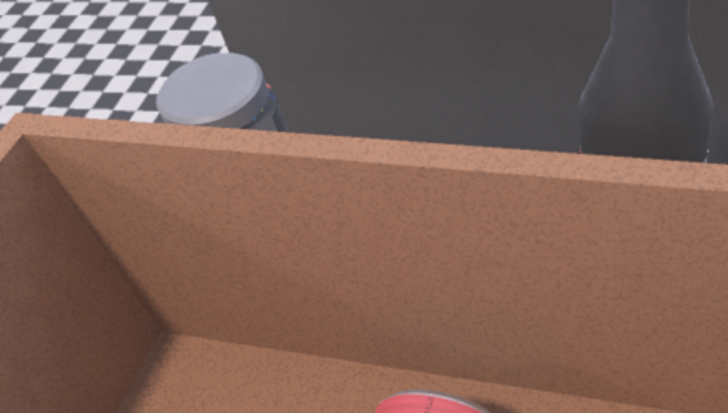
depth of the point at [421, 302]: 39.5 cm
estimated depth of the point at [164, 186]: 38.4 cm
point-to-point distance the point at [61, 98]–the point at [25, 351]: 159.2 cm
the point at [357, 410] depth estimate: 44.3 cm
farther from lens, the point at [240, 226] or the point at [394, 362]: the point at [394, 362]
